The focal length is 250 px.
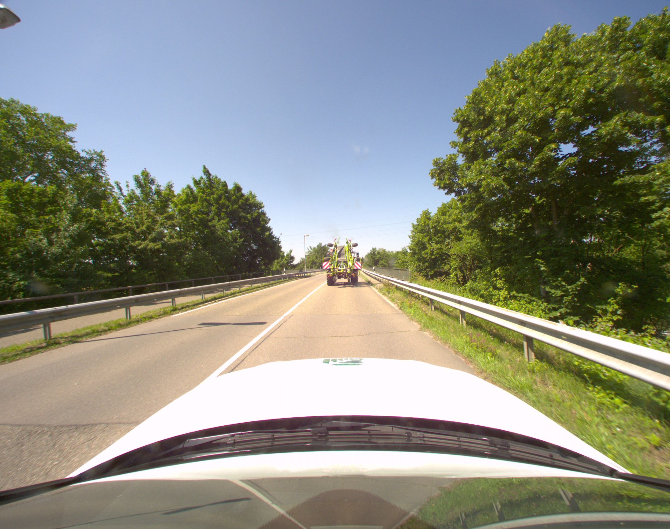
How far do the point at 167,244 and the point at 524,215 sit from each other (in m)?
18.2

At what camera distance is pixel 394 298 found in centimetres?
1008

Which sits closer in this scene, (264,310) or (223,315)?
(223,315)

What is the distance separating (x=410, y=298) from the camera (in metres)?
9.22

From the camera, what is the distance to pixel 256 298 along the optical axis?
451 inches

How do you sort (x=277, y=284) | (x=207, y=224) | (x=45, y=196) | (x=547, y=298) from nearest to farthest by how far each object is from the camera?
(x=547, y=298)
(x=45, y=196)
(x=277, y=284)
(x=207, y=224)

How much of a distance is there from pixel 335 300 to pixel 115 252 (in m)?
14.9

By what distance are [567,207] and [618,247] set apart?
7.64m

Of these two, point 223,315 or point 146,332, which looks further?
point 223,315

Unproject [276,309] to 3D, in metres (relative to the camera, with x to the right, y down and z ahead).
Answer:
(-2.17, 1.55, 8.54)

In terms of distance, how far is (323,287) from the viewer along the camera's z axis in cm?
1673

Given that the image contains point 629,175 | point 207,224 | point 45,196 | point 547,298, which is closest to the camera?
point 629,175

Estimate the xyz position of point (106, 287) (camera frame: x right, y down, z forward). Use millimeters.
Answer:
(-11647, 1217, 12526)

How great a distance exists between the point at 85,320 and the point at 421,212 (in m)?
18.8

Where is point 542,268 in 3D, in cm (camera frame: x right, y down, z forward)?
(678, 18, 838)

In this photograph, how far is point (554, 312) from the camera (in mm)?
7303

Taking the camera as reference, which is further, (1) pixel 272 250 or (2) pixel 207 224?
(1) pixel 272 250

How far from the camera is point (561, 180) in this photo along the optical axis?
20.6ft

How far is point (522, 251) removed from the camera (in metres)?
8.96

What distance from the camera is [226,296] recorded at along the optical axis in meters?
11.9

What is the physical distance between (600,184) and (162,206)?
2309 cm

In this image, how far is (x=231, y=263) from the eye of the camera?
2552 cm

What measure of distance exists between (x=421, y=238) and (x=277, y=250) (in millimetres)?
19963
